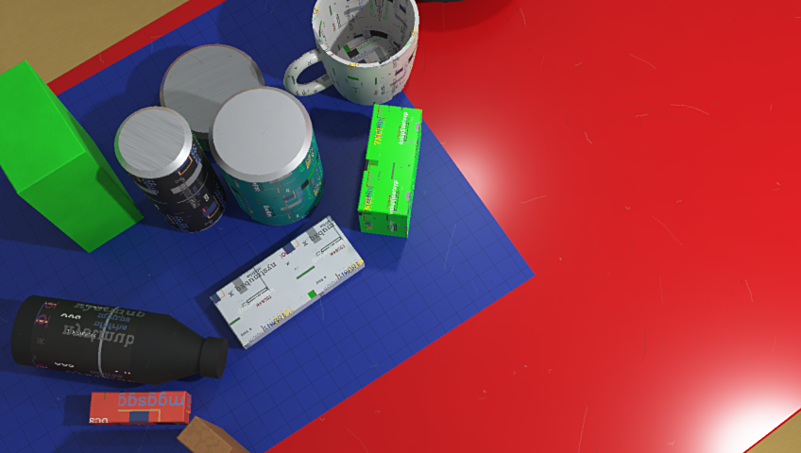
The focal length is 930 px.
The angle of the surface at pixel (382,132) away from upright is 90 deg.
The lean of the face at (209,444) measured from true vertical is 90 deg.
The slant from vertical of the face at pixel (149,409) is 90 deg.
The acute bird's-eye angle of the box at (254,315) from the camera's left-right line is 36 deg.
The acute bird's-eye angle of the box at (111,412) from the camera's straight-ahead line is 89 deg.
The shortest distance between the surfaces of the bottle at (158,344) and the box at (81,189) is 45mm.
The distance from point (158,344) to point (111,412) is 66mm.
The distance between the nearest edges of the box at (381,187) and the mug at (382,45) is 19mm.
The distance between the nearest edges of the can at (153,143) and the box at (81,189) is 16mm.
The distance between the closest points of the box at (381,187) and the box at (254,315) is 14mm.
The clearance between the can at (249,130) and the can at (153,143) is 7mm.
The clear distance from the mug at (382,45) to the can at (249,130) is 27mm.
